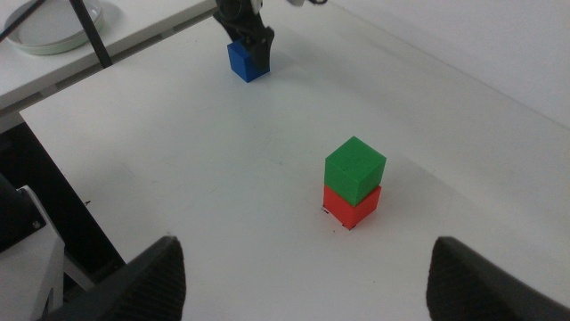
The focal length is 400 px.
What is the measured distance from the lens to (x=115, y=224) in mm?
538

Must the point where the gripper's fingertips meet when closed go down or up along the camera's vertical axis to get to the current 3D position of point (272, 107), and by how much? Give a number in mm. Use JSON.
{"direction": "up", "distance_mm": 117}

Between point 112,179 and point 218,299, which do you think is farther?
point 112,179

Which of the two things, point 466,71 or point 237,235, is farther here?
point 466,71

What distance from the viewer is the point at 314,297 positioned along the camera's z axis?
1.536 ft

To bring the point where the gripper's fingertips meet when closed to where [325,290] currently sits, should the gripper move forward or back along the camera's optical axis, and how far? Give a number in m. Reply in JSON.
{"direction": "forward", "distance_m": 0.354}

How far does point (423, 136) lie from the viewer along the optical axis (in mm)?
608

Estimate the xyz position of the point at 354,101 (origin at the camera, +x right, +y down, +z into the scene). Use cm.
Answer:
(11.2, -9.6, 65.8)

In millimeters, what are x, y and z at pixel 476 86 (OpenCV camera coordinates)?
(315, -120, 669)

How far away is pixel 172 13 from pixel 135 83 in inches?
7.90

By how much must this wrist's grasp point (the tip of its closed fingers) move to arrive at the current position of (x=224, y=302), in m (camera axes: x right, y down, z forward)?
(-0.077, 0.134, 0.351)

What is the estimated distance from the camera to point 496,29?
60.7cm

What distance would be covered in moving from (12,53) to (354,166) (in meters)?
0.693

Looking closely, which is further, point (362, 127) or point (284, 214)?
point (362, 127)

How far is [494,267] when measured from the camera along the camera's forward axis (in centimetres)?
9.7

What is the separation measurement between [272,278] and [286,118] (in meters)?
0.261

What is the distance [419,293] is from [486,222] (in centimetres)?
13.8

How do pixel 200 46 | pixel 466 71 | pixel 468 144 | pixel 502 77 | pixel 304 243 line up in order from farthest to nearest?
pixel 200 46
pixel 466 71
pixel 502 77
pixel 468 144
pixel 304 243

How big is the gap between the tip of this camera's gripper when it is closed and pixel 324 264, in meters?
0.388

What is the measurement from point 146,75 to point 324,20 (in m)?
0.356

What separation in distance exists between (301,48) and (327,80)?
0.099 metres

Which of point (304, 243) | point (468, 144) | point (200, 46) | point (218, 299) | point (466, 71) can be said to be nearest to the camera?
point (218, 299)

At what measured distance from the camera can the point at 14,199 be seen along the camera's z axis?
47.9 cm

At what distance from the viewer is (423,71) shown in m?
0.696

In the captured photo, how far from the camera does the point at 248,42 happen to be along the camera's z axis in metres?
0.647

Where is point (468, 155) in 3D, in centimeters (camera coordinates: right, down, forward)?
(26.5, -0.6, 58.5)

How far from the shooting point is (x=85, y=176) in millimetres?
587
